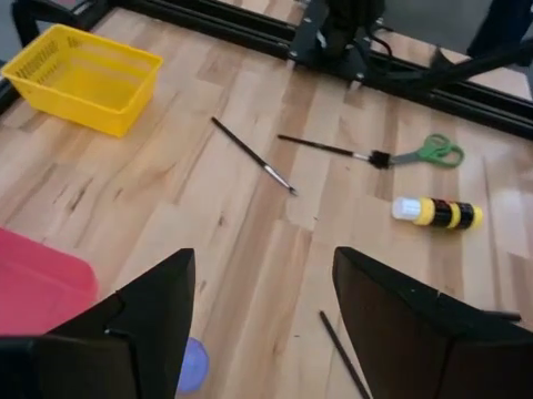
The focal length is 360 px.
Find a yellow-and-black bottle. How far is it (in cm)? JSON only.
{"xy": [436, 211], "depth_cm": 41.4}
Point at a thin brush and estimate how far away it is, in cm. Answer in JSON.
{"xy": [253, 155], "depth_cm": 45.5}
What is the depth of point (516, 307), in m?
0.394
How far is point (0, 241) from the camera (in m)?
0.312
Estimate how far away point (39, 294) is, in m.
0.332
